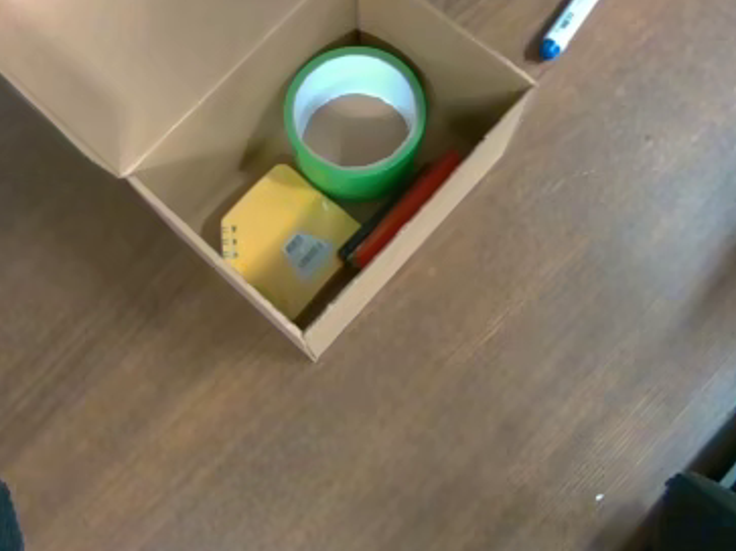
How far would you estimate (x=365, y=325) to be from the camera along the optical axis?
1.420 ft

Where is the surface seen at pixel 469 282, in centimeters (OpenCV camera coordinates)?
(6.7, 0.5, 44.0)

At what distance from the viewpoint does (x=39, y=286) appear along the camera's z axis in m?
0.440

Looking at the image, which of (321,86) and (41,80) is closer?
(41,80)

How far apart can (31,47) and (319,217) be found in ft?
0.641

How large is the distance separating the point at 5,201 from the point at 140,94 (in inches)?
6.61

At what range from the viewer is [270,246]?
1.403 feet

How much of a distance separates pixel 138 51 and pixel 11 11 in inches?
3.14

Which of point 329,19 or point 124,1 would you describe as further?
point 329,19

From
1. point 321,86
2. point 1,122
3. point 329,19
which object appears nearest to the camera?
point 329,19

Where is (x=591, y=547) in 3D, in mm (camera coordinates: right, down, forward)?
(135, 166, 403)

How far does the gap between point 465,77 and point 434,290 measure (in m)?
0.136

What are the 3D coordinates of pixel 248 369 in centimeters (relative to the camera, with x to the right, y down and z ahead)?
(-7.8, 6.1, 42.7)

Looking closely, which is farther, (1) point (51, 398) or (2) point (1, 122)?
(2) point (1, 122)

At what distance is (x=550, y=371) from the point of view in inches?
16.81

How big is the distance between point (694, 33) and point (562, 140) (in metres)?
0.131

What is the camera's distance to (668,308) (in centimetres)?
43.7

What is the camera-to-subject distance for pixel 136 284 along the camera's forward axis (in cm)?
44.0

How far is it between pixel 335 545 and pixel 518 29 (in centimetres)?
37.8

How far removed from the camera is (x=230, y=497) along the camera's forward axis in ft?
1.341

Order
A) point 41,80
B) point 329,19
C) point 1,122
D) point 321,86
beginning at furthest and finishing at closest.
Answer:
point 1,122 > point 321,86 > point 329,19 > point 41,80

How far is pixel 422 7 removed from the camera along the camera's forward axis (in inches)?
14.86

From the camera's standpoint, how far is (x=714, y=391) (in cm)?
42.4
